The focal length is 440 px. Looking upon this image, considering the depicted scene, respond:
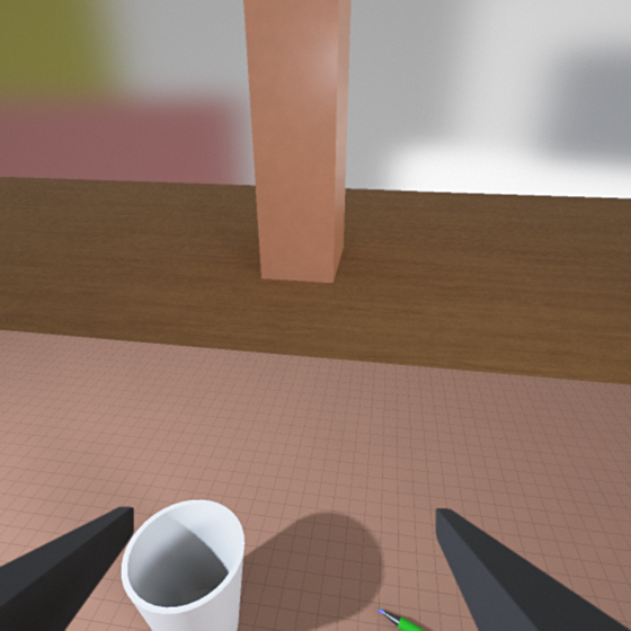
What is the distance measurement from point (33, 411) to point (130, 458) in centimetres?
15.0

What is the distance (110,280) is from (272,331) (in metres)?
1.127

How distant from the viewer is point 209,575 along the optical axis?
0.310 m

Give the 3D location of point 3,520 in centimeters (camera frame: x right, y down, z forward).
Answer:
(-26.4, 17.3, 36.9)

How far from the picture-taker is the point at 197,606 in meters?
0.231

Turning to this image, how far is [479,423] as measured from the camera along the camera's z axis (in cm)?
47.2

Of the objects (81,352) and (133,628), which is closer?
(133,628)

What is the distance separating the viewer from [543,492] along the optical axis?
1.289 feet

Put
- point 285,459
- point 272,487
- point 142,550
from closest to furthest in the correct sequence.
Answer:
point 142,550, point 272,487, point 285,459

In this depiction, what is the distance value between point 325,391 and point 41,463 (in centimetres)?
29.9

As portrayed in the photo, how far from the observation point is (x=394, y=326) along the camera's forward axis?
2020 millimetres

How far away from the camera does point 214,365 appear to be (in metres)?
0.567

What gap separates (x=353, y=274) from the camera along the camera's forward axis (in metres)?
2.552

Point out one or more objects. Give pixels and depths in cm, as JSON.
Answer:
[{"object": "cup", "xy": [187, 568], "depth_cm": 30.4}]

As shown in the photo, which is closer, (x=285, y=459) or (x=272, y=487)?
(x=272, y=487)

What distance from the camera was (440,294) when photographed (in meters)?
2.313

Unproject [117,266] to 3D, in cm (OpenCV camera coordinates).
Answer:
(-120.7, -29.9, 266.1)

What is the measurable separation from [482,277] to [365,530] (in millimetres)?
2368
